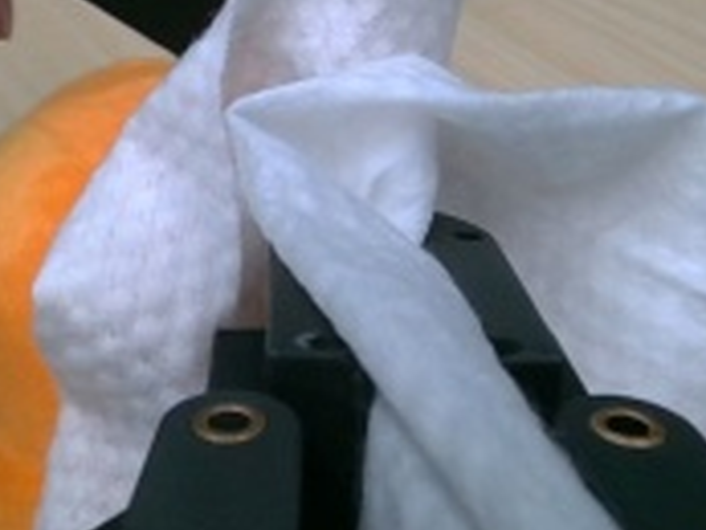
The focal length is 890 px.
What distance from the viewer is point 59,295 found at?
0.092 m

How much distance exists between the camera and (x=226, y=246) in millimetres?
98

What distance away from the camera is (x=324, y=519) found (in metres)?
0.080

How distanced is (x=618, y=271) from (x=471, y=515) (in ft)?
0.194

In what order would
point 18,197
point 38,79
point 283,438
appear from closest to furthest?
point 283,438
point 18,197
point 38,79

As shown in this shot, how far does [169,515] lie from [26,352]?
47 mm

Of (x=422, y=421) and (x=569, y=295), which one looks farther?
(x=569, y=295)

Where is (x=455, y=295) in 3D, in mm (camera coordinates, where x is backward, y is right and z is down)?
(-88, 10, 3)

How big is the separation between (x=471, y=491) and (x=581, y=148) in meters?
0.055

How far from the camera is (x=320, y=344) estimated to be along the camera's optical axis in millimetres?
80

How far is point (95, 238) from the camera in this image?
0.094 meters

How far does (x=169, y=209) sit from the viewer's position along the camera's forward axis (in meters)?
0.097

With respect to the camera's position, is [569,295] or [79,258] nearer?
[79,258]

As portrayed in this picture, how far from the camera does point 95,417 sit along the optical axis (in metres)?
0.098

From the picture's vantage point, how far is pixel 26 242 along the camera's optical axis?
0.343 ft

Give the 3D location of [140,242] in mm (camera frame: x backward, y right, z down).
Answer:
(-95, -23, -2)

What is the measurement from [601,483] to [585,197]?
0.056 metres

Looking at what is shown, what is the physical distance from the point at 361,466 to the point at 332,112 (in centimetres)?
4.1

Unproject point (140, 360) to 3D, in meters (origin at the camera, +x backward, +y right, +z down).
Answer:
(-0.094, -0.023, 0.010)

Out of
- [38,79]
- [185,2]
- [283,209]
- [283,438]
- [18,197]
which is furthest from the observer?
[38,79]

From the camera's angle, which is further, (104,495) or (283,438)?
(104,495)

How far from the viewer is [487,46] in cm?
34.2

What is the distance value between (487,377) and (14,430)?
58 mm
